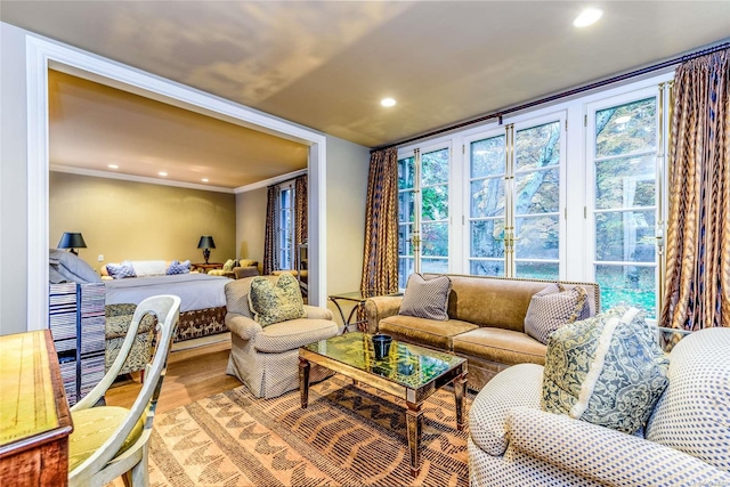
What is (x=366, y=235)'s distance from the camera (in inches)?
180

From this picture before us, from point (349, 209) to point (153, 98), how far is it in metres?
2.41

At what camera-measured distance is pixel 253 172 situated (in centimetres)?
633

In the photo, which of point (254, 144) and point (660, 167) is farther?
point (254, 144)

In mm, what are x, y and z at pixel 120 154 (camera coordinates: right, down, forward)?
(-3800, -1382, 5059)

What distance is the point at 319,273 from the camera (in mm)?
4082

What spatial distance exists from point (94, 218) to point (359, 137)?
553 cm

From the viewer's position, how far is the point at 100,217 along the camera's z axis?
6.28 meters

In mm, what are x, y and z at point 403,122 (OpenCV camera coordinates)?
(442, -1398, 3766)

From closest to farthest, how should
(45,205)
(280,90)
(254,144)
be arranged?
(45,205), (280,90), (254,144)

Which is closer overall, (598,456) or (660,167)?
(598,456)

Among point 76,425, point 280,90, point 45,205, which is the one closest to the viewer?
point 76,425

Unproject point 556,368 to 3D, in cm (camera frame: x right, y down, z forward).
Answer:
(71, 47, 121)

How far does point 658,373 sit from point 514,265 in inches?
96.2

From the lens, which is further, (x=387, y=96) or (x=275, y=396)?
(x=387, y=96)

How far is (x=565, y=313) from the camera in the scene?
242 cm

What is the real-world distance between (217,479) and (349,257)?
3.03 meters

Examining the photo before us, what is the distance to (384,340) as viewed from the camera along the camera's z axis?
2205 millimetres

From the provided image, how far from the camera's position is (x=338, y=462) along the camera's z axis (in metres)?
1.76

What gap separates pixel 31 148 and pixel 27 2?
857 millimetres

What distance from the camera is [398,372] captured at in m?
1.92

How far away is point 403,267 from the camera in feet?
14.7

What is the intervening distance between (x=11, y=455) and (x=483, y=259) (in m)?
3.66
